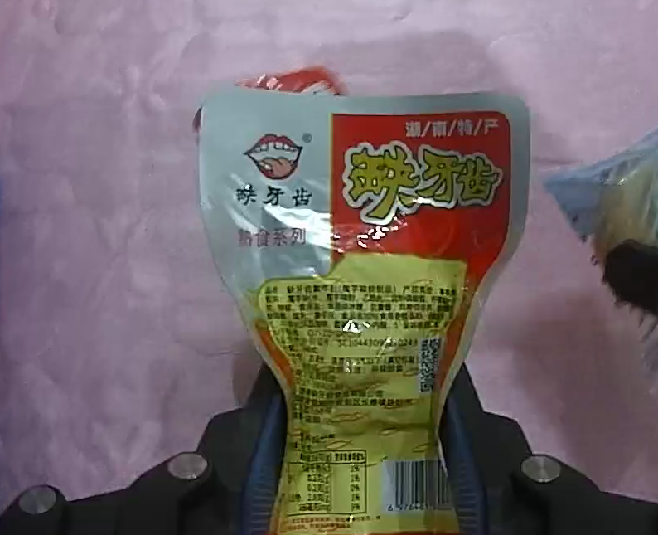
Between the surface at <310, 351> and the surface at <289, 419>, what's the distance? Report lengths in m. It comes to 0.015m.
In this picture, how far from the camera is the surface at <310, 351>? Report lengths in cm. About 10.8cm.
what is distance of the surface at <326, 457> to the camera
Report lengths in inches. Estimated at 4.1in.
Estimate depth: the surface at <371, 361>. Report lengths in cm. Somewhere near 10.8cm.
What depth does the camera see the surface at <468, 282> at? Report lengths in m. That's 0.113m.
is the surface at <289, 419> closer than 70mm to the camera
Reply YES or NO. NO
